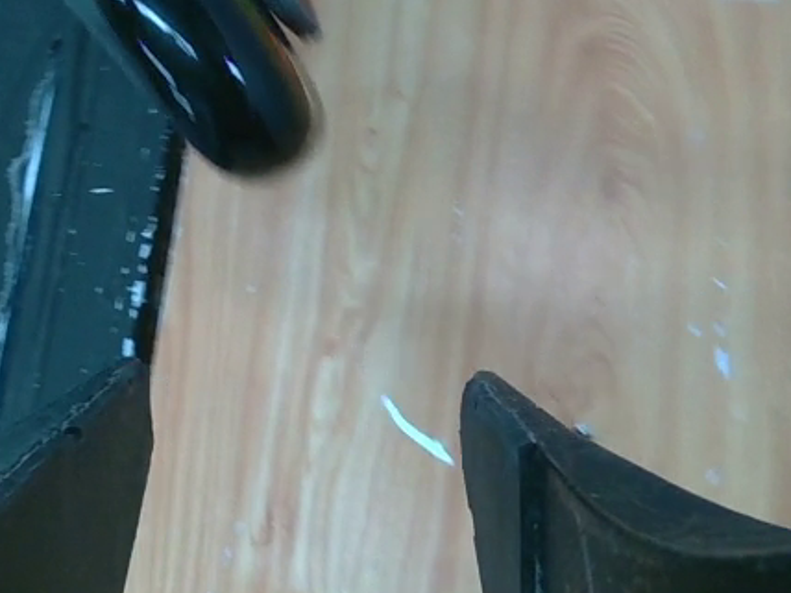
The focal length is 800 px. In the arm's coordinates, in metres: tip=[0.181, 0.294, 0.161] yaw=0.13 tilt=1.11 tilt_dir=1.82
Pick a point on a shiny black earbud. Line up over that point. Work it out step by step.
Shiny black earbud: at (194, 24)
Going straight down, the gripper lands at: (420, 422)
Error right in the picture ≈ -0.007 m
Error up in the picture ≈ 0.054 m
Picture right, in the arm's axes = (cos(yaw), sin(yaw)) = (cos(0.13), sin(0.13)) = (0.992, 0.130)
Picture up, in the arm's axes = (-sin(yaw), cos(yaw)) = (-0.130, 0.992)
Move = error right × picture right + error up × picture up = -0.007 × (0.992, 0.130) + 0.054 × (-0.130, 0.992) = (-0.014, 0.053) m
Target = tip + move = (0.181, 0.294) + (-0.014, 0.053) = (0.167, 0.347) m
Distance to move = √((-0.014)² + 0.053²) = 0.055 m
Lined up before moving (within 0.02 m)? 0.055 ≥ 0.02, so no
